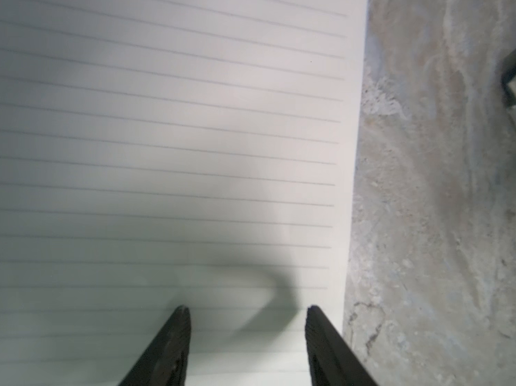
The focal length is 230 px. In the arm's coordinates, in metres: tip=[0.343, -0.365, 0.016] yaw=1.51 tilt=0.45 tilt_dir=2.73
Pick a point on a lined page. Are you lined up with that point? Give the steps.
Lined page: at (139, 110)
Spot straight below the gripper: (245, 304)
Offset right in the image ≈ -0.041 m
Offset up in the image ≈ 0.077 m
Image right, in the arm's axes = (cos(yaw), sin(yaw)) = (cos(1.51), sin(1.51)) = (0.061, 0.998)
Image up, in the arm's axes = (-sin(yaw), cos(yaw)) = (-0.998, 0.061)
Move = offset right · image right + offset up · image up = -0.041 · (0.061, 0.998) + 0.077 · (-0.998, 0.061) = (-0.079, -0.036) m
Goal = tip + move = (0.343, -0.365) + (-0.079, -0.036) = (0.264, -0.401) m
Length of the move = √((-0.079)² + (-0.036)²) = 0.087 m
Lined up (within 0.02 m)? 0.087 ≥ 0.02, so no
